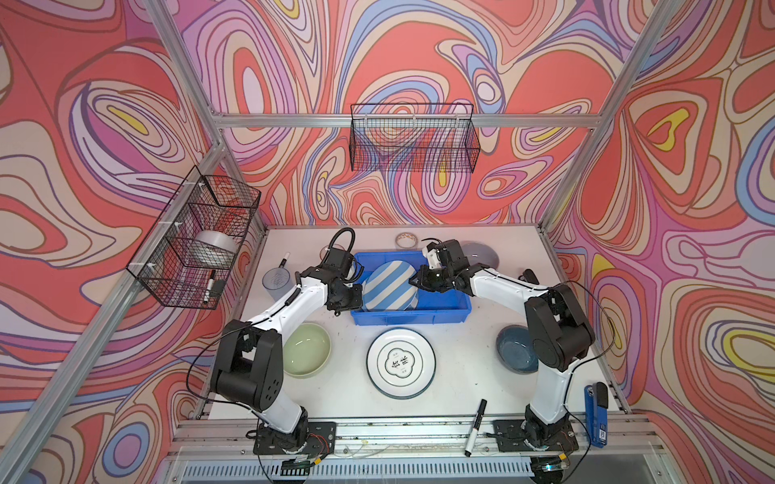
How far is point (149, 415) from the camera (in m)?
0.676
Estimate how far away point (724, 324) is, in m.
0.600
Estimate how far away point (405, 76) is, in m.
0.869
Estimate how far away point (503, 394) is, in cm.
82.5
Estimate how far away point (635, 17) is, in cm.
75.9
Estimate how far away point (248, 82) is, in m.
0.858
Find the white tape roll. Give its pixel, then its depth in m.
(216, 248), 0.704 m
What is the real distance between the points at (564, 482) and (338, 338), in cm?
67.2
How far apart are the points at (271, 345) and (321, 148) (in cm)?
76.8
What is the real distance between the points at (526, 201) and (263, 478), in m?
1.247
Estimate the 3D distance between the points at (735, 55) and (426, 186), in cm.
79.7
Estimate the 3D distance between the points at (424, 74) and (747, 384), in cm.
101.2
